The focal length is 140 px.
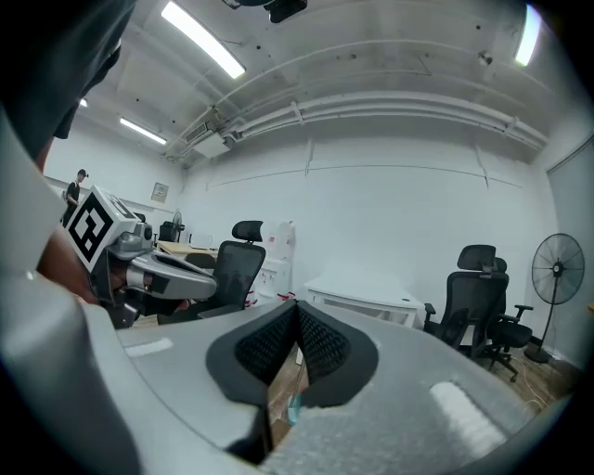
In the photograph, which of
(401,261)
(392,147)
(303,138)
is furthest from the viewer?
(303,138)

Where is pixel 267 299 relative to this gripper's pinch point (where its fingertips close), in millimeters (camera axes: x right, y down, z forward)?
(-313, 684, 1376)

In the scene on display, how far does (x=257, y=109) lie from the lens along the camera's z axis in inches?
71.51

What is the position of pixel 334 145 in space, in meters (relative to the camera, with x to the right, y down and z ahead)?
(0.529, -1.223, 1.711)

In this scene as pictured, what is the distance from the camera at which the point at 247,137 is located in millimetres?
2069

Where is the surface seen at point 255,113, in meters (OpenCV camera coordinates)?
(-0.681, -2.032, 1.892)

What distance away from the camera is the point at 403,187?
1271mm

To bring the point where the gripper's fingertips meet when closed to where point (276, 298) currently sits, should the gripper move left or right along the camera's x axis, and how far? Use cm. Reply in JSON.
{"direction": "left", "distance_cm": 20.7}

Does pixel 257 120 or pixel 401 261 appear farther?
pixel 257 120

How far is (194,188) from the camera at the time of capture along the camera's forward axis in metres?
3.395

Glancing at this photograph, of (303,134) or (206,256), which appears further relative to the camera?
(303,134)

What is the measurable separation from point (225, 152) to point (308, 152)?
2304mm

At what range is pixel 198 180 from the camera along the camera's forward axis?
3.368 m

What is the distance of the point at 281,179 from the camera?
201.0 cm

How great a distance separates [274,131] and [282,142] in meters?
0.455

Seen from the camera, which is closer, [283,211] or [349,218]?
[349,218]

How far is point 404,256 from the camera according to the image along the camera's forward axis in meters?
1.198

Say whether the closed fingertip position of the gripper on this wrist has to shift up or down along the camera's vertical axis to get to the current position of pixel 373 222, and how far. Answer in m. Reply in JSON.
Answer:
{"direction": "up", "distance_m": 0.178}

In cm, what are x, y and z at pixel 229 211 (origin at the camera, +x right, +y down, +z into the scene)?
(-123.5, -42.6, 245.3)

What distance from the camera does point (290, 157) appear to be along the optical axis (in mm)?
2002

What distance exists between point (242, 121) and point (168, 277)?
104.28 inches

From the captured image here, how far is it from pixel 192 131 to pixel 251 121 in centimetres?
154.1

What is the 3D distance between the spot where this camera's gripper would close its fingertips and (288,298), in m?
1.419

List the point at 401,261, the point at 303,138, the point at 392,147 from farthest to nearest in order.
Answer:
1. the point at 303,138
2. the point at 392,147
3. the point at 401,261

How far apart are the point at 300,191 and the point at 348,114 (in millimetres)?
1145

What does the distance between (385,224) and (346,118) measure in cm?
171.0

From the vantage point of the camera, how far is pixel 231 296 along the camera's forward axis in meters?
0.887
